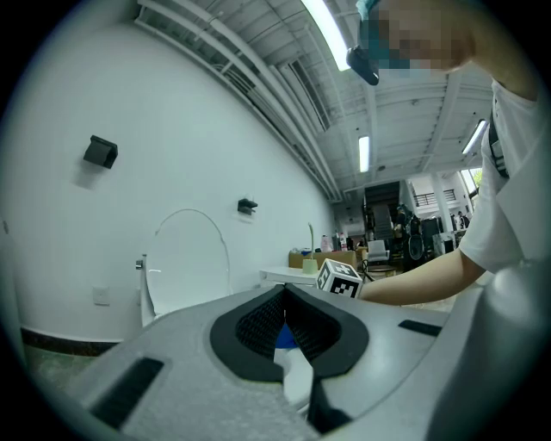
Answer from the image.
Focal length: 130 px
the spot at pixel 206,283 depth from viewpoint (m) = 0.474
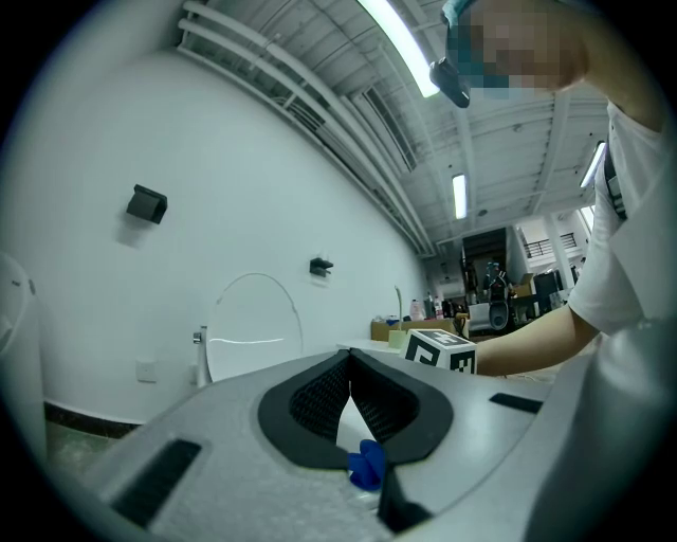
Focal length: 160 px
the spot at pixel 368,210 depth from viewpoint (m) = 2.207
